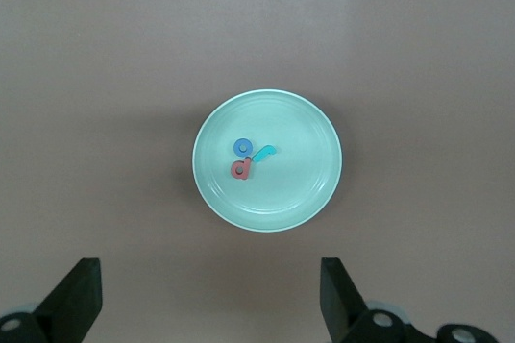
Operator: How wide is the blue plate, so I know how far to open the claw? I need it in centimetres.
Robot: 19.6 cm
